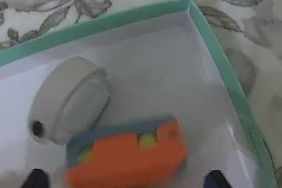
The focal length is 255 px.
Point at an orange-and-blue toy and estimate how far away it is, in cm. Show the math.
Position in the image: (126, 158)
Opposite edges: (65, 170), (186, 145)
Size in pixels = √((186 − 65)² + (170 − 145)²) = 124 px
True size ≈ 7.2 cm
Distance from the camera = focal length × true size ÷ size in pixels = 255 × 7.2 ÷ 124 = 14.8 cm
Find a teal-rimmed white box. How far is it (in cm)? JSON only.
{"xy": [223, 57], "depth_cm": 15.3}
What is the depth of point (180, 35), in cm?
19.0
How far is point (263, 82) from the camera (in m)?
0.174
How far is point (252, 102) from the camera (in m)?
0.170
